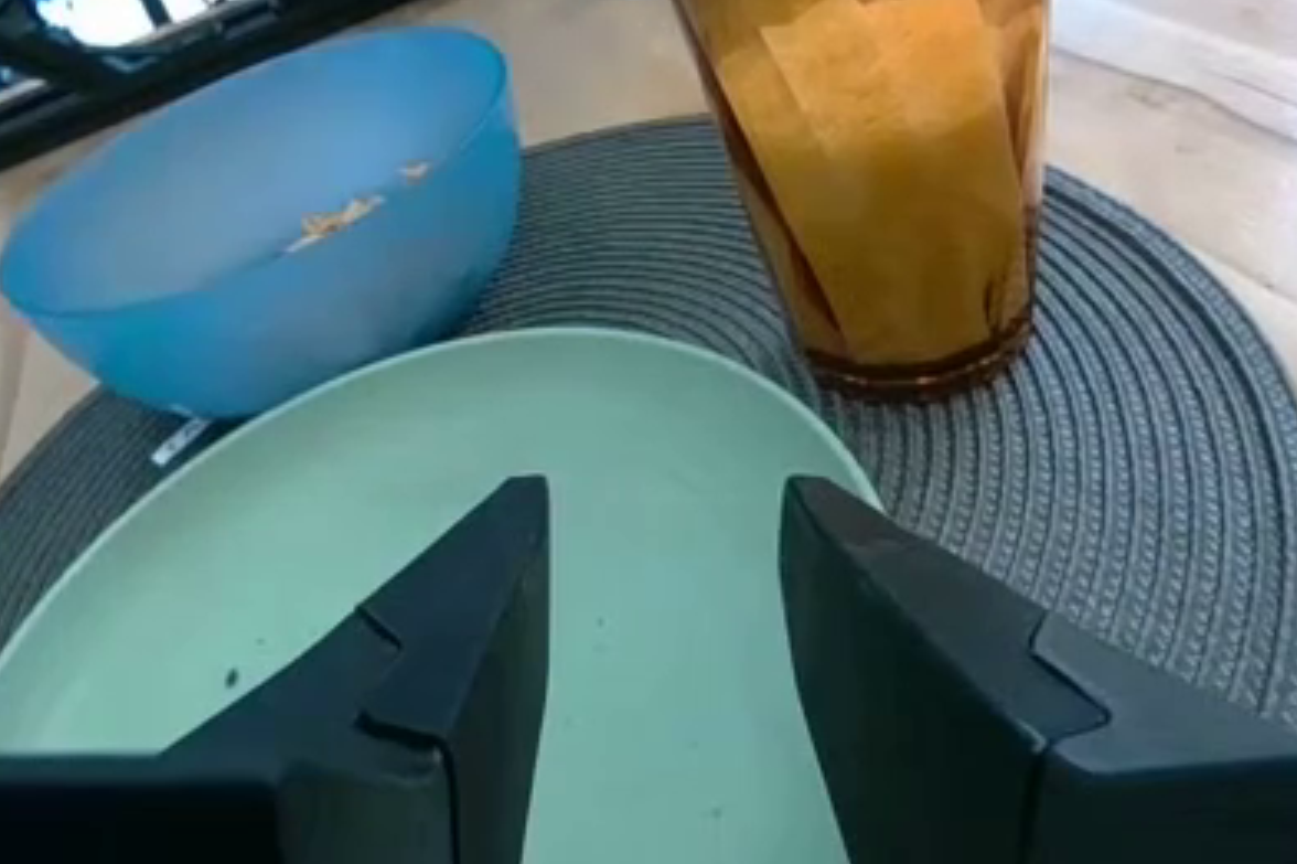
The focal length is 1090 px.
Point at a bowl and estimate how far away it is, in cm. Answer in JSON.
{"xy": [279, 210], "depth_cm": 41.4}
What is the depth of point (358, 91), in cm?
40.7
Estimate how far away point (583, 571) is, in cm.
24.7
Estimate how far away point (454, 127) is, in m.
0.387
